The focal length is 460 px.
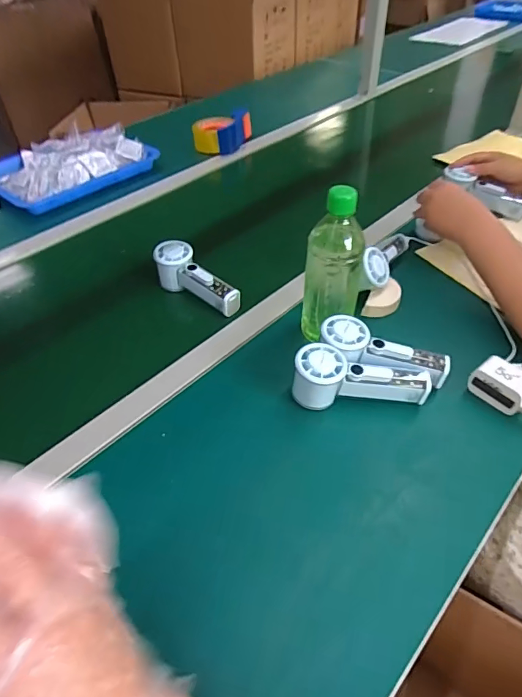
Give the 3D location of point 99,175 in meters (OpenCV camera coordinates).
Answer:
(-0.331, -0.354, 0.949)

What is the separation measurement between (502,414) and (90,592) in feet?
1.51

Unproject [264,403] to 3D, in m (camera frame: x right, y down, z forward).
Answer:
(0.004, 0.067, 0.560)

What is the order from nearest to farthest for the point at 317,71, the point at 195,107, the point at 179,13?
the point at 195,107 → the point at 317,71 → the point at 179,13

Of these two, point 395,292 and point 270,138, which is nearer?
point 395,292

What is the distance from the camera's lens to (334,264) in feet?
1.73

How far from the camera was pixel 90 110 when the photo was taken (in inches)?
76.40

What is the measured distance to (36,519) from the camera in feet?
0.89

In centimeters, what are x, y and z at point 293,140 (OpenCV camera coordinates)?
(9.0, -57.4, 128.0)

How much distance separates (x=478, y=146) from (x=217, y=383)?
885 millimetres

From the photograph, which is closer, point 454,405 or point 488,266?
point 454,405

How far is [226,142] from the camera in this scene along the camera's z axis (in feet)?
3.46

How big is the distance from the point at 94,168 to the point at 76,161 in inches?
1.69

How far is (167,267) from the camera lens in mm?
687

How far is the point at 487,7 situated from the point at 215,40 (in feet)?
4.17

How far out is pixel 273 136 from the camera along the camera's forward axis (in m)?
1.20

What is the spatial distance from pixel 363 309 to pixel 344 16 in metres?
2.23

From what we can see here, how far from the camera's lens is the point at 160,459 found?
19.20 inches

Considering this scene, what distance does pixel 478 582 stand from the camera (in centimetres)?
70.1

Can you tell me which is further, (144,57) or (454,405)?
(144,57)

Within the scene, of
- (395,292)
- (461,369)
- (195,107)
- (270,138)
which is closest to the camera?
(461,369)

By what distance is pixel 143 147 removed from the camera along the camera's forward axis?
1014 mm

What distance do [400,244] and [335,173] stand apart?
2.467ft
